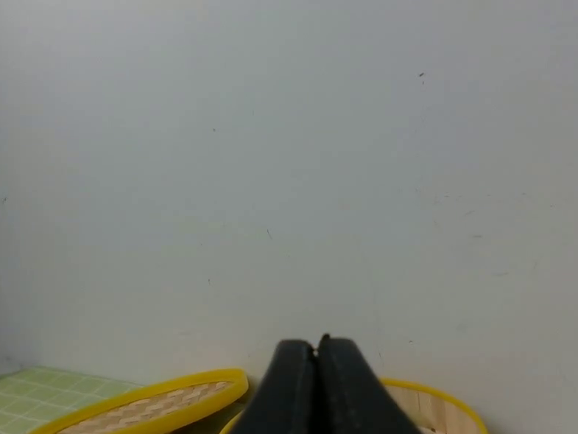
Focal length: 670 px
(1) From the camera's point of view, is the point at (23, 114) or the point at (372, 37) farther away? Format: JSON
Solution: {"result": "point at (23, 114)"}
(2) Seen from the camera, which is farther off, the point at (529, 152) or the point at (46, 177)? Format: JSON
Solution: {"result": "point at (46, 177)"}
(3) The point at (118, 394) or the point at (508, 417): which one is farther away from the camera? Format: JSON
Solution: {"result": "point at (118, 394)"}
(4) please estimate depth for the point at (513, 341)
(Unit: metres) Format: JSON
Solution: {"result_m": 0.667}
(5) how far apart the point at (46, 177) and the point at (118, 394)
(Unit: metres) Format: JSON
Solution: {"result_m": 0.332}
